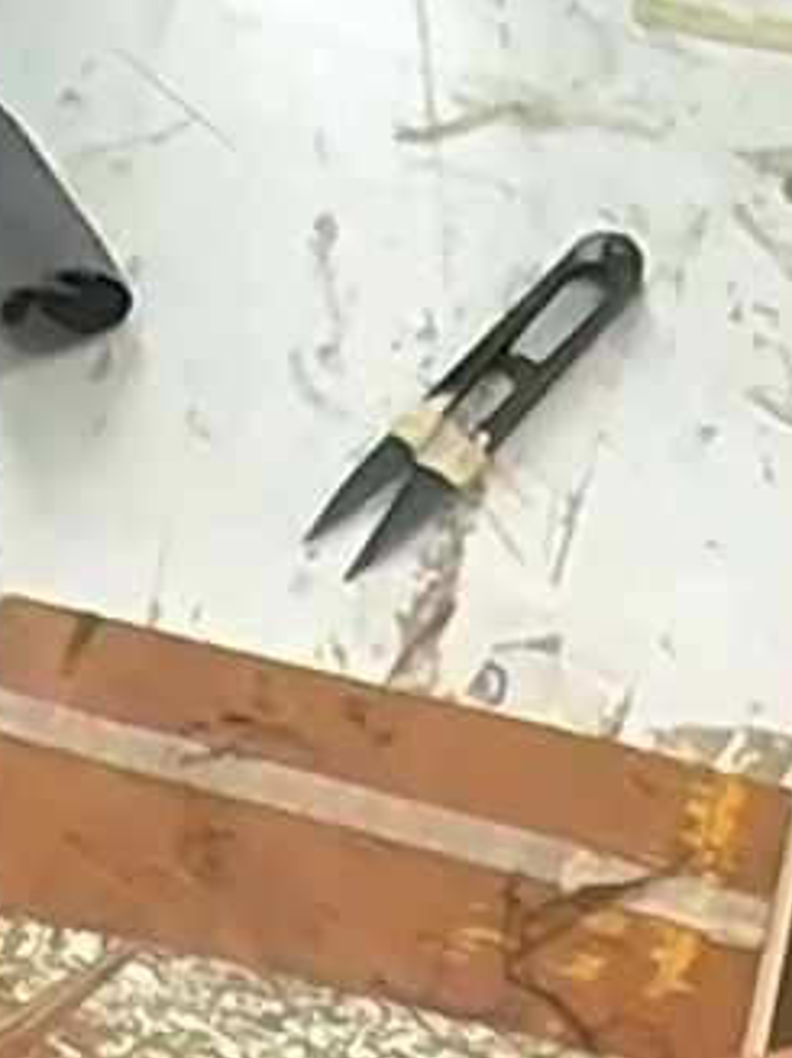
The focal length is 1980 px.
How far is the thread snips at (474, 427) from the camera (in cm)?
45.2
